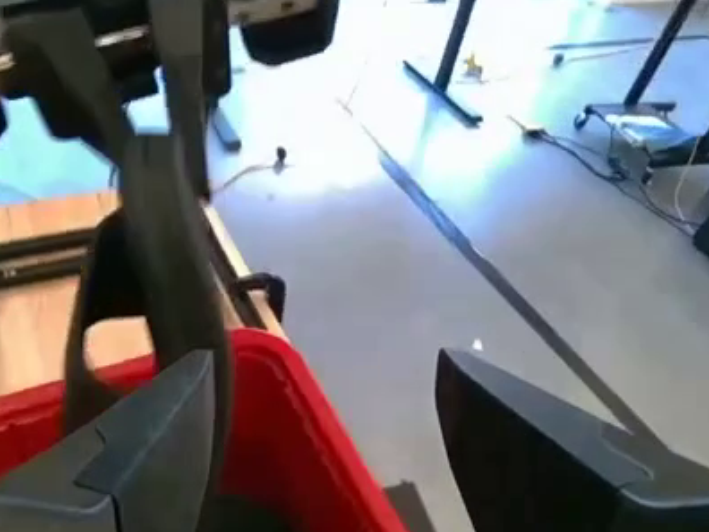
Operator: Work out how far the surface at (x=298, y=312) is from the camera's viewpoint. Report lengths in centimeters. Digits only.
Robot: 196.1
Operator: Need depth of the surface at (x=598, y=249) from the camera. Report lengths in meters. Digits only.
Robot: 2.642
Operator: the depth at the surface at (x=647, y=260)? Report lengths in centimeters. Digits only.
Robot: 265.8
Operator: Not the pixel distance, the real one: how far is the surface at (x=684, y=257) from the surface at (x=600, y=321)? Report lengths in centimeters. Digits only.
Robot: 75.4
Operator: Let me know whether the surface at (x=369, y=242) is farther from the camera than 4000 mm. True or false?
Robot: False.
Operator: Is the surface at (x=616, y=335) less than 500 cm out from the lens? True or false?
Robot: True.
